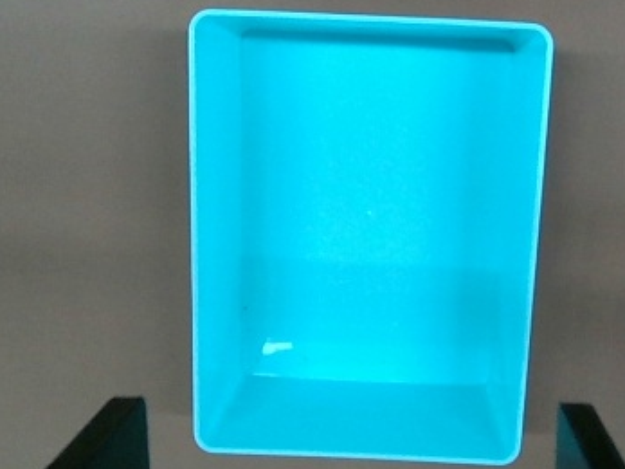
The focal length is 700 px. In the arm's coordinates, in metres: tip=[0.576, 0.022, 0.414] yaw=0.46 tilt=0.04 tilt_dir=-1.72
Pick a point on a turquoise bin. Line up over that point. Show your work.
Turquoise bin: at (370, 147)
Spot straight below the gripper: (397, 161)
Error right in the image ≈ -0.022 m
Error up in the image ≈ 0.013 m
Image right, in the arm's axes = (cos(yaw), sin(yaw)) = (cos(0.46), sin(0.46)) = (0.896, 0.444)
Image up, in the arm's axes = (-sin(yaw), cos(yaw)) = (-0.444, 0.896)
Move = error right × image right + error up × image up = -0.022 × (0.896, 0.444) + 0.013 × (-0.444, 0.896) = (-0.025, 0.002) m
New position = tip + move = (0.576, 0.022) + (-0.025, 0.002) = (0.551, 0.024) m
Distance to move = √((-0.025)² + 0.002²) = 0.025 m
Lined up before the move (within 0.02 m)? 0.025 ≥ 0.02, so no
